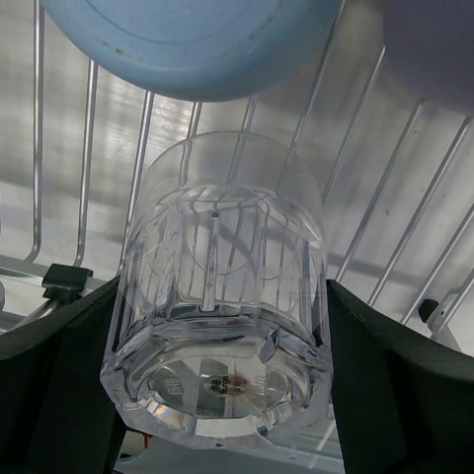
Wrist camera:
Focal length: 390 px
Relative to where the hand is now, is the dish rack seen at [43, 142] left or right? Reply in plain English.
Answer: Hmm, left.
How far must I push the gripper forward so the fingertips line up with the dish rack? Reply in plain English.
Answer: Roughly 0.109 metres.
